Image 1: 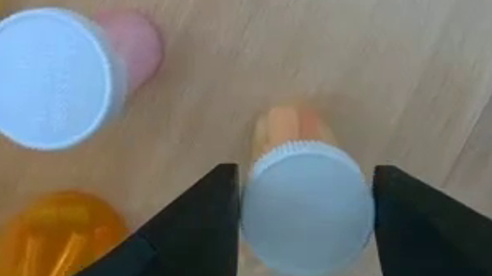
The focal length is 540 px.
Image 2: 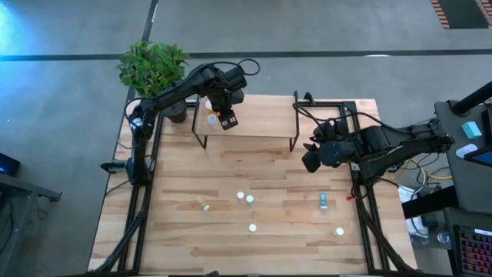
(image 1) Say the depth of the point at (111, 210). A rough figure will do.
roughly 170 mm
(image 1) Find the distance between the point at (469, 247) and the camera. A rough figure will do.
roughly 71 mm
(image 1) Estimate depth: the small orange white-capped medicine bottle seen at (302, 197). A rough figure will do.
roughly 102 mm
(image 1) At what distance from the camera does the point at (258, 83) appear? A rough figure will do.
roughly 159 mm
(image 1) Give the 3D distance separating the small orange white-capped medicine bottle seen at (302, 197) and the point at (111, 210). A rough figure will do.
roughly 87 mm
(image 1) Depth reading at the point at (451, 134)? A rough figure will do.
roughly 162 mm
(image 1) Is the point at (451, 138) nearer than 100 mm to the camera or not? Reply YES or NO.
NO
